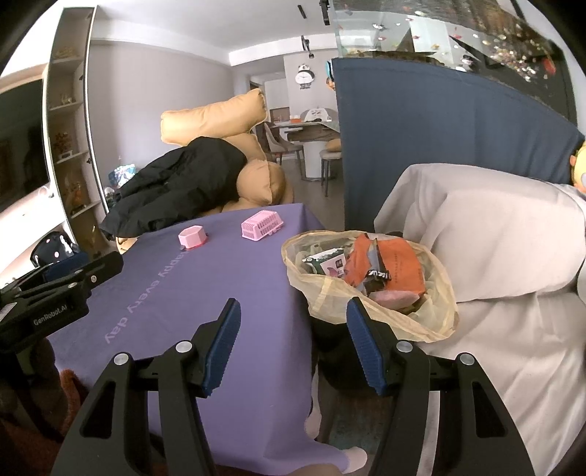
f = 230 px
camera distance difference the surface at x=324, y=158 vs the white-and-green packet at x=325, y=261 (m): 1.84
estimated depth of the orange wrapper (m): 0.32
